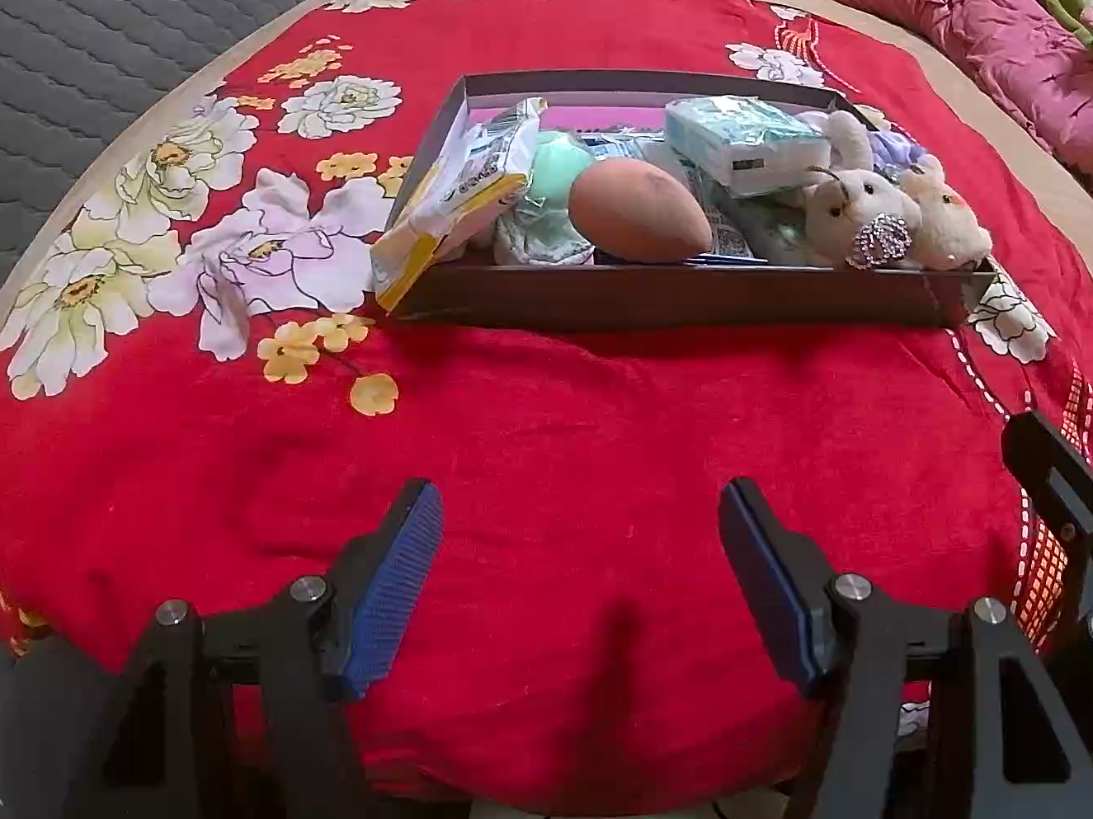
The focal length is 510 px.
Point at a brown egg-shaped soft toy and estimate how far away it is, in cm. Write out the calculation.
Pixel: (628, 206)
Opposite edges: (569, 198), (708, 223)
Size in pixels = sqrt((708 - 569)^2 + (223 - 198)^2) = 141 px
True size ≈ 5.3 cm
Distance = focal length * true size / size in pixels = 510 * 5.3 / 141 = 19.2 cm
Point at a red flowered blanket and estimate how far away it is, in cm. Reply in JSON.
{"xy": [198, 407], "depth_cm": 17.5}
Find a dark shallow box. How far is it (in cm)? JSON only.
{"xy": [464, 292], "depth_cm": 19.2}
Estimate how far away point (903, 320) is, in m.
0.217
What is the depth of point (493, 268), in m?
0.185
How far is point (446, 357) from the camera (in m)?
0.191
